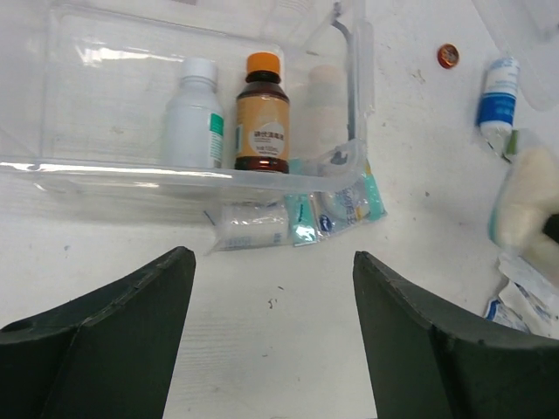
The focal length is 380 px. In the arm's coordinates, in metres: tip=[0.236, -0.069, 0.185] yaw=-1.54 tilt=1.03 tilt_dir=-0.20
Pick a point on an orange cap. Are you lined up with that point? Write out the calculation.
Orange cap: at (262, 60)
Spot straight below the gripper: (203, 255)
Error right in the image: about 0.036 m
Error up in the image: about 0.158 m
Image right, in the arm's axes = (cos(yaw), sin(yaw)) = (cos(-1.54), sin(-1.54)) = (0.031, -1.000)
Image up, in the arm's axes = (-sin(yaw), cos(yaw)) = (1.000, 0.031)
Move = error right * image right + error up * image up = 0.036 * (0.031, -1.000) + 0.158 * (1.000, 0.031) = (0.159, -0.031) m
New position = tip + move = (0.236, -0.069) + (0.159, -0.031) = (0.395, -0.100) m
Length of the move = sqrt(0.159^2 + (-0.031)^2) = 0.162 m
Lined up (within 0.02 m)? 0.162 >= 0.02, so no
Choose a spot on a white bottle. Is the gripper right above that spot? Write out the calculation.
White bottle: at (195, 122)
Spot straight below the gripper: (203, 255)
Error right in the image: about -0.016 m
Error up in the image: about 0.097 m
Image right, in the arm's axes = (cos(yaw), sin(yaw)) = (cos(-1.54), sin(-1.54)) = (0.031, -1.000)
Image up, in the arm's axes = (-sin(yaw), cos(yaw)) = (1.000, 0.031)
Move = error right * image right + error up * image up = -0.016 * (0.031, -1.000) + 0.097 * (1.000, 0.031) = (0.097, 0.019) m
New position = tip + move = (0.236, -0.069) + (0.097, 0.019) = (0.333, -0.050) m
Length of the move = sqrt(0.097^2 + 0.019^2) = 0.099 m
Lined up (within 0.02 m)? 0.099 >= 0.02, so no
